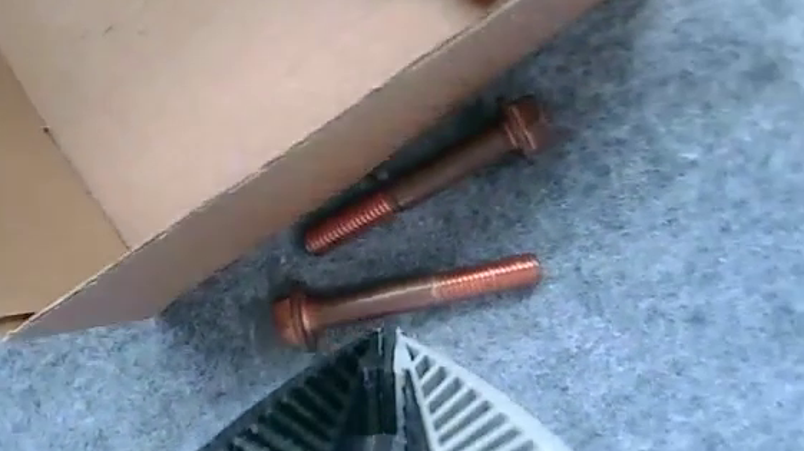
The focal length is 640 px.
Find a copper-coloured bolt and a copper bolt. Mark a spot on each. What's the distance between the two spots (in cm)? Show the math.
Copper-coloured bolt: at (522, 131), depth ≈ 16.5 cm
Copper bolt: at (301, 315), depth ≈ 17.7 cm
Offset in the image plane ≈ 7.6 cm
Depth offset = 17.7 − 16.5 = 1.2 cm
Distance = √(offset in the image plane² + depth offset²) = √(7.6² + 1.2²) = 7.7 cm
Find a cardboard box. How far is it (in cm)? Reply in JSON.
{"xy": [181, 76], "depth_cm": 19.2}
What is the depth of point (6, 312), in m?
0.135
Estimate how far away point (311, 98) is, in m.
0.186
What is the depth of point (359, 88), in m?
0.184
